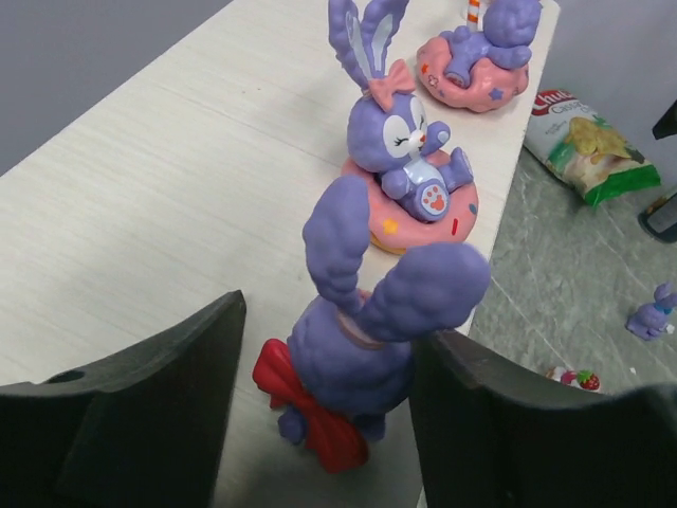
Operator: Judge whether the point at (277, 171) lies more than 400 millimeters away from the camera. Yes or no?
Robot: No
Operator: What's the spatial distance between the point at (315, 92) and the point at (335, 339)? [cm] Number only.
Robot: 16.5
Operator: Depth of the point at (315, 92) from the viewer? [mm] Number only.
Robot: 226
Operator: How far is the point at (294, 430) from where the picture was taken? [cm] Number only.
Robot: 12.5
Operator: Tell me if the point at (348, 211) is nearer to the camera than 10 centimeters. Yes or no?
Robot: Yes
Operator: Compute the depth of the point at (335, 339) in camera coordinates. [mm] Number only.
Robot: 105
